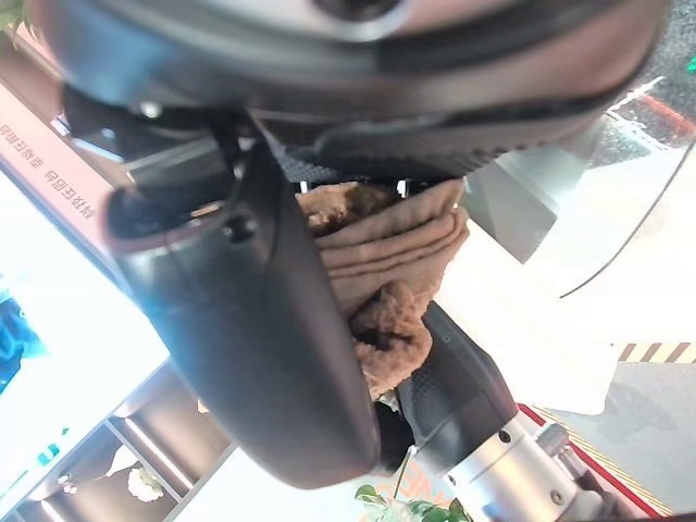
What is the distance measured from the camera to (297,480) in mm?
90

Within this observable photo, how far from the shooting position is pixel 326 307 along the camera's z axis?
0.242 ft

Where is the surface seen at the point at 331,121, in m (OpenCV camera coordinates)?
(-0.003, -0.024, 0.054)

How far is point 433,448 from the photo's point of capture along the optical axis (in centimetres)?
19.2

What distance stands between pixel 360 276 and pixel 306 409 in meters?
0.052

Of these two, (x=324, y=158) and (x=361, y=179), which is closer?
(x=324, y=158)

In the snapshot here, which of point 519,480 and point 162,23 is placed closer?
point 162,23

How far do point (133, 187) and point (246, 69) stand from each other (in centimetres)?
3.6

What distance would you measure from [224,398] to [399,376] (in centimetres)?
6.7

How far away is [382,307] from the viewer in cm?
12.0

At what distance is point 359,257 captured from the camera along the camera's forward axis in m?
0.117

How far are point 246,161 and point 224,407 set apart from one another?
0.056m

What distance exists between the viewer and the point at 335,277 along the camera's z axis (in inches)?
4.57

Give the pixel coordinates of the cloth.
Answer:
(380, 261)

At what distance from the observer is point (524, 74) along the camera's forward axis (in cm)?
4.8

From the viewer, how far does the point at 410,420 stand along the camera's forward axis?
0.661 ft

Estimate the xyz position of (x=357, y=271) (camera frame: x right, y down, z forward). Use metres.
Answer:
(0.004, 0.001, 0.117)
